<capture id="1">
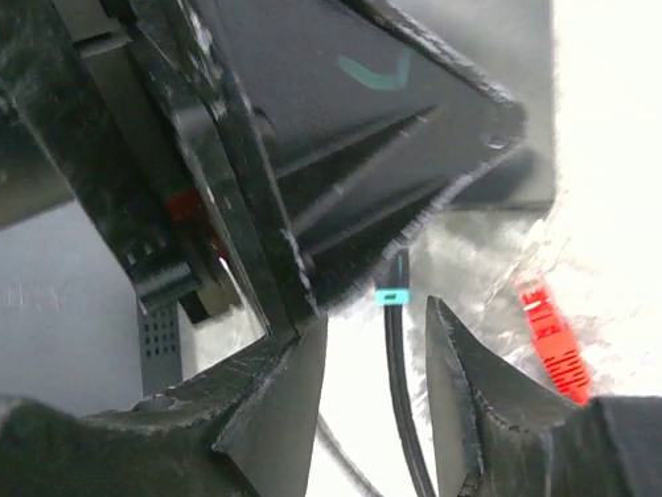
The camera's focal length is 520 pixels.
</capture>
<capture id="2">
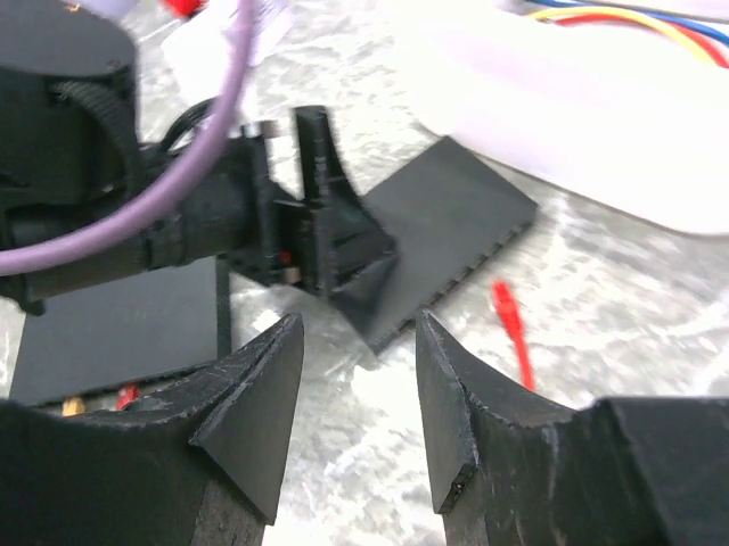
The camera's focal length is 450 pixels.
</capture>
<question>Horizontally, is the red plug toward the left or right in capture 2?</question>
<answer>right</answer>
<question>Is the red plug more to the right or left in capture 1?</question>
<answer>right</answer>
